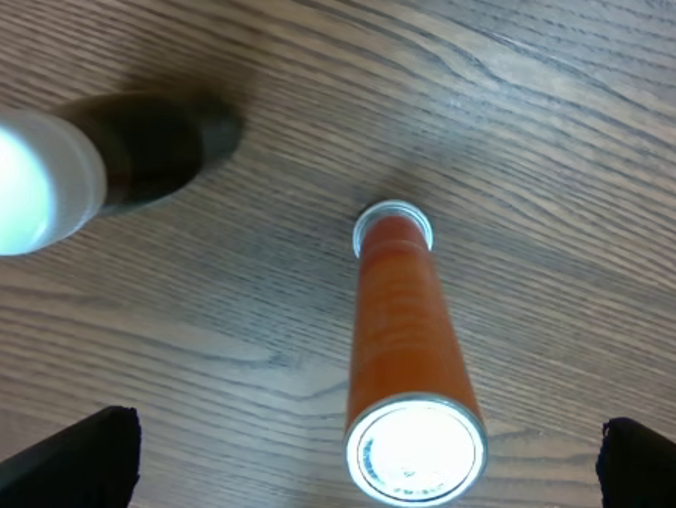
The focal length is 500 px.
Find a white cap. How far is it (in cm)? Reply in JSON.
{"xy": [9, 174], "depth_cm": 9.8}
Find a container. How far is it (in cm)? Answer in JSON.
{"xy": [415, 426], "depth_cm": 8.8}
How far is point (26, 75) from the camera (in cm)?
19.7
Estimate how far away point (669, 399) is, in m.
0.244
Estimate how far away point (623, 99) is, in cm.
19.6
